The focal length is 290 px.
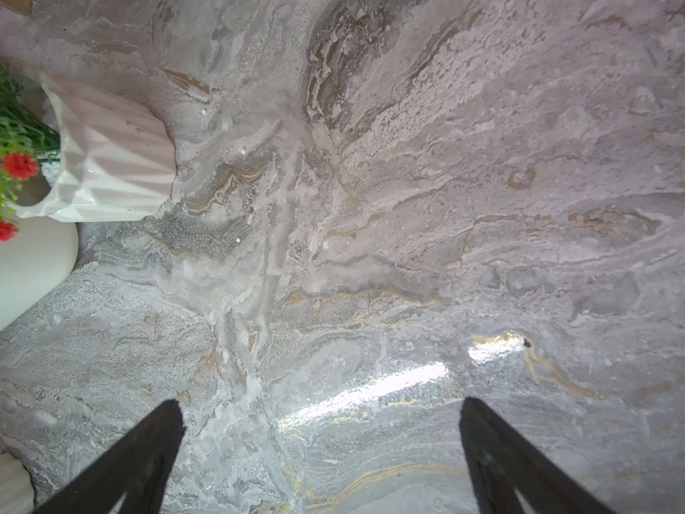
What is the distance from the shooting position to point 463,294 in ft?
0.631

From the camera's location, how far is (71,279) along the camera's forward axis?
0.863 feet

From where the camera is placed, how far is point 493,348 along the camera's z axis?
0.193 m

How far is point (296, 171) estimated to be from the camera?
205 millimetres

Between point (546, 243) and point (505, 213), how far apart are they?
0.027 m

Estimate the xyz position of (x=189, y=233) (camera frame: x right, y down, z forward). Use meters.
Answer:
(-0.129, -0.019, 0.229)

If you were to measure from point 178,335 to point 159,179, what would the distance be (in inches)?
4.93

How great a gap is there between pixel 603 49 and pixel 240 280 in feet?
0.844

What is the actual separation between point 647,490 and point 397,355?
151 millimetres

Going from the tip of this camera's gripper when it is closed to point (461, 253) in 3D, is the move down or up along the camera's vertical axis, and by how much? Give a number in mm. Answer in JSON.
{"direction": "up", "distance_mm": 51}

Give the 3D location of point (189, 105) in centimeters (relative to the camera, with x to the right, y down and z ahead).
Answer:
(-12.3, -11.3, 21.6)

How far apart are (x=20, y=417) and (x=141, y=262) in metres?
0.263

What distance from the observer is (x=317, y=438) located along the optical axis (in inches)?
8.89

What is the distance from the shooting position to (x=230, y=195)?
0.715 feet

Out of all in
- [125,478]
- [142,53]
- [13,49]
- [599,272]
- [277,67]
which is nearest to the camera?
[125,478]

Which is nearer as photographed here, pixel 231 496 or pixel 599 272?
pixel 599 272

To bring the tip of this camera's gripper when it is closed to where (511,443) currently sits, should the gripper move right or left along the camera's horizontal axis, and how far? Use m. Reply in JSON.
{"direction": "right", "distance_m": 0.051}

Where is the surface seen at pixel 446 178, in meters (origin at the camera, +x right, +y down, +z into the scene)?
(0.064, -0.046, 0.186)

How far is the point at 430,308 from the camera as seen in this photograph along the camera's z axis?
0.648 ft

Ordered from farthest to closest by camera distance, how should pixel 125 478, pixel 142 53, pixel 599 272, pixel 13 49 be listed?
pixel 13 49 → pixel 142 53 → pixel 599 272 → pixel 125 478

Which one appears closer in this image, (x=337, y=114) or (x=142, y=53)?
(x=337, y=114)

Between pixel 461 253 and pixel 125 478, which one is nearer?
pixel 125 478

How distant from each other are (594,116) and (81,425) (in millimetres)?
490

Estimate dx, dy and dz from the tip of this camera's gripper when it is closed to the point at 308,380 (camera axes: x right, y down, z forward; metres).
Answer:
(-0.019, 0.039, 0.126)

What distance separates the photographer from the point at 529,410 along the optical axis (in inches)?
7.58

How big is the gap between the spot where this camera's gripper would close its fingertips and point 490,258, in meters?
0.142

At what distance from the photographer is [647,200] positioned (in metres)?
0.168
